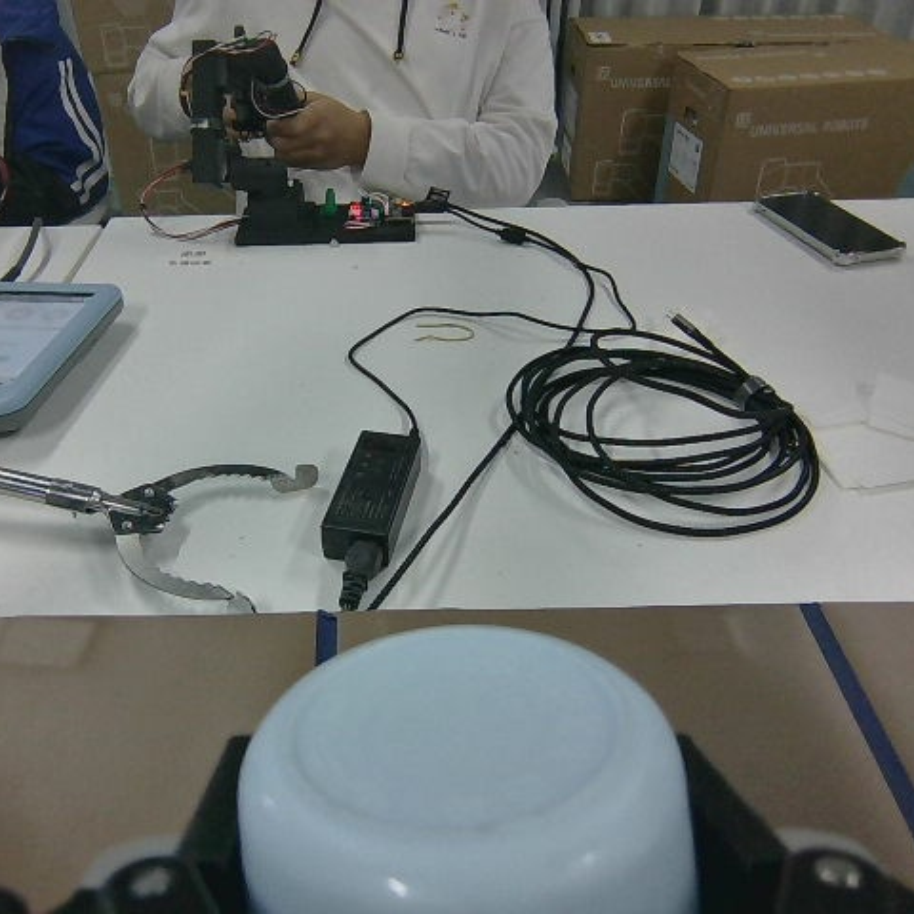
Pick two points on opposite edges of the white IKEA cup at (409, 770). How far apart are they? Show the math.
Actual span ≈ 5.8 cm
Endpoints: (242, 770), (682, 770)
Span in the image = 682 − 242 = 440 px
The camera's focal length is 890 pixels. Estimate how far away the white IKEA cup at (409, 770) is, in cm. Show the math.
Depth = focal length × actual span / span in the image = 890 × 5.8 / 440 = 11.7 cm
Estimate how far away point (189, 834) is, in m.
0.121
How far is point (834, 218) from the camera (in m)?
0.948
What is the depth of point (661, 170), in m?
2.695
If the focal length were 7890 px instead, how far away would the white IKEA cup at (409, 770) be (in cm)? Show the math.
Depth = focal length × actual span / span in the image = 7890 × 5.8 / 440 = 104.0 cm
